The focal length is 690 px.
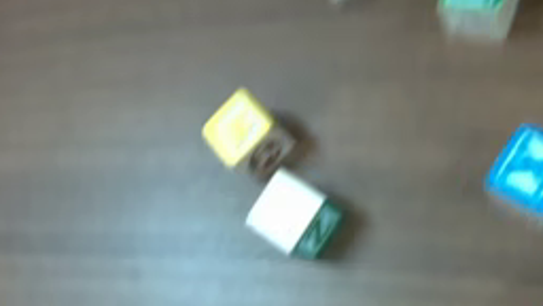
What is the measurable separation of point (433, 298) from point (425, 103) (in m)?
0.10

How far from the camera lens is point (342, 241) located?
1.128ft

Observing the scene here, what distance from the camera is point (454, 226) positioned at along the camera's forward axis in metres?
0.32

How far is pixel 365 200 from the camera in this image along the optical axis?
13.61 inches

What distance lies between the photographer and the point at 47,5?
0.48 m

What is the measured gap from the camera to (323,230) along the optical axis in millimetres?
338

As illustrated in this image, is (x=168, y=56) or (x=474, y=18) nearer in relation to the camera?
(x=474, y=18)

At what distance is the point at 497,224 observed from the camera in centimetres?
31.4

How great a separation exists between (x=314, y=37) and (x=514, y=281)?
0.561 feet

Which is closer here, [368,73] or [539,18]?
[539,18]

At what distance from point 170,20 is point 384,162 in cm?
16.9

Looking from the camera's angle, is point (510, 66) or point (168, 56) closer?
point (510, 66)

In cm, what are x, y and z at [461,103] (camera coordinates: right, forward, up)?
(9.5, 34.1, 2.4)

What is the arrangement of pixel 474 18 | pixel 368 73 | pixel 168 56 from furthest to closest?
pixel 168 56
pixel 368 73
pixel 474 18

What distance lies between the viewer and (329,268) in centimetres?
34.2

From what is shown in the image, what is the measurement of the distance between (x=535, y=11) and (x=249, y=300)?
0.668 ft

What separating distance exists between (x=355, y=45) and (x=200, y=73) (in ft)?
0.31

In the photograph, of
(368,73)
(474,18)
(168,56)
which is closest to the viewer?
(474,18)

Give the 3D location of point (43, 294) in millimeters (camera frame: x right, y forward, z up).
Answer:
(-135, 412, -85)

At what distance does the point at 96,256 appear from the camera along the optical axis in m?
0.41

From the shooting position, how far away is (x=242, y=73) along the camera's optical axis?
0.40m

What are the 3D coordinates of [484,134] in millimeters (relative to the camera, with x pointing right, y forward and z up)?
(104, 330, 8)

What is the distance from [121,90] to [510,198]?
0.815 ft
